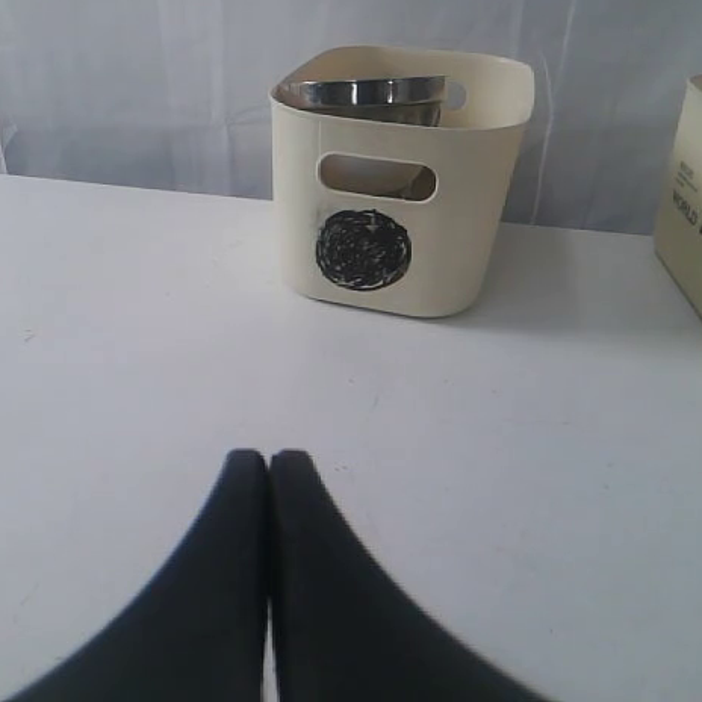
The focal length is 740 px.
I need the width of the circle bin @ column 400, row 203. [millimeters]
~157mm
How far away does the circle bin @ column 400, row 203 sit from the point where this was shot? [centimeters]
~48.5cm
